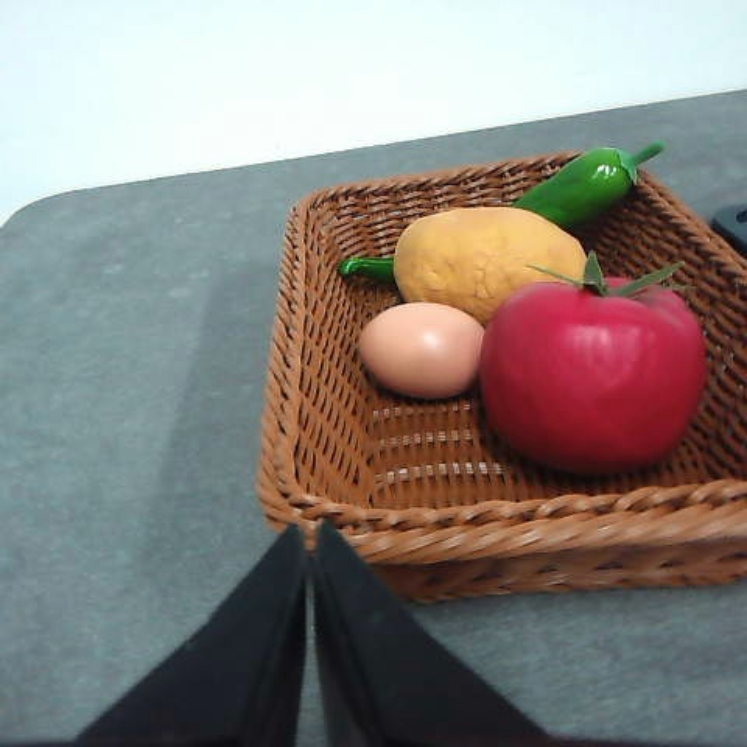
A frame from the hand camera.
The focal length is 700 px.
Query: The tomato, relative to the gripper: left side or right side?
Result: right
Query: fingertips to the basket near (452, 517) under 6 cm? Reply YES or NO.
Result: NO
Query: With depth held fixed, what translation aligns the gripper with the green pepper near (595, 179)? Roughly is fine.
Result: right: 15 cm, then up: 4 cm
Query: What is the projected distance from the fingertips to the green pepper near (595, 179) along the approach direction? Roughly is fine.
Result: 27 cm
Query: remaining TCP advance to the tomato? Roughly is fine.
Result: 11 cm
